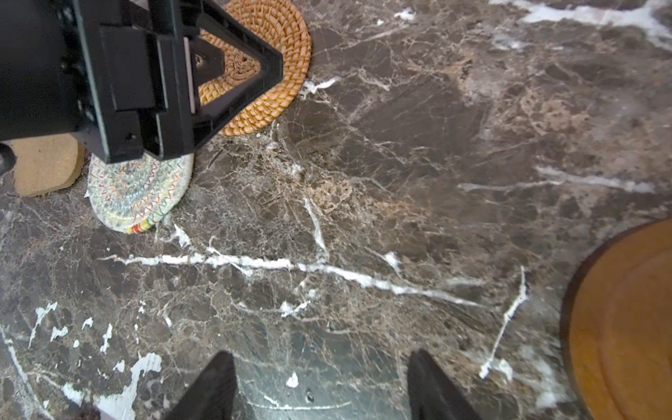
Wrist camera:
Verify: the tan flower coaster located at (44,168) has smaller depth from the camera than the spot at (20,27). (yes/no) No.
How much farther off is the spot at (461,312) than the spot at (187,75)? 4.8 centimetres.
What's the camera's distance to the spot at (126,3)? 10.0 centimetres.
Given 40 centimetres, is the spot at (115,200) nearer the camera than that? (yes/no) Yes.
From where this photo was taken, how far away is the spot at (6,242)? 28.4 centimetres.
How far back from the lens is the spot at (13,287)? 27.3 centimetres.
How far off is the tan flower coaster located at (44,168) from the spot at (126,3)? 26.3 centimetres.
